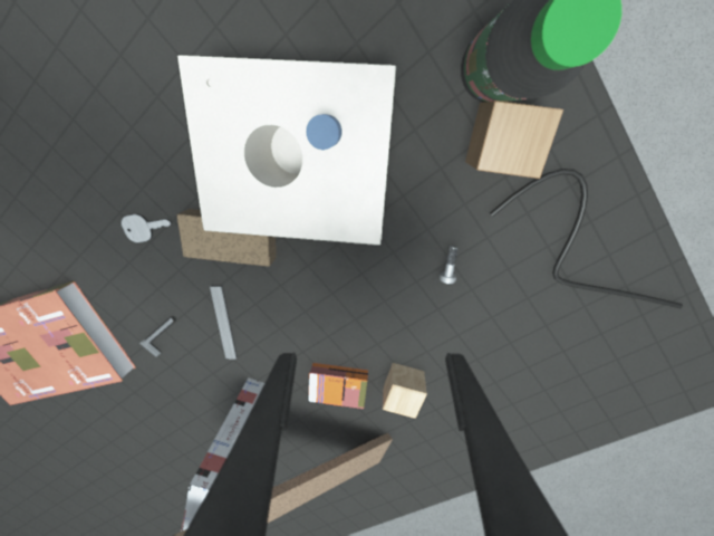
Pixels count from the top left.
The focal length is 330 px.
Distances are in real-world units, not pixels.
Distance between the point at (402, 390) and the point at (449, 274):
132 mm
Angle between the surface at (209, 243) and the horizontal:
0 deg
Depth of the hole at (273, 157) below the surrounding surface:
60 mm
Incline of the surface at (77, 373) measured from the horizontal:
0 deg
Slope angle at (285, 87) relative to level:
0 deg
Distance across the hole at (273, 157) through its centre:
43 mm
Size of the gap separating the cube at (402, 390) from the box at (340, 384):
20 mm
